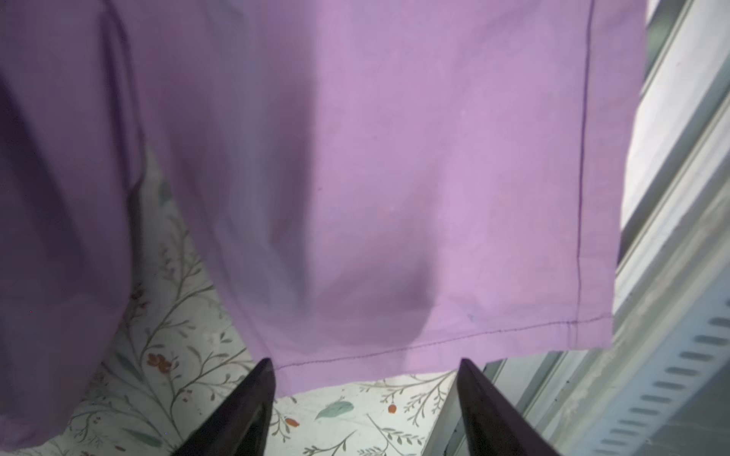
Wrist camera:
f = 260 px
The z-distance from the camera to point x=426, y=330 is thirteen centimetres.
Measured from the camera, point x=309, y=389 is sixteen centimetres away.
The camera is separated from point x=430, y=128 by nine centimetres.
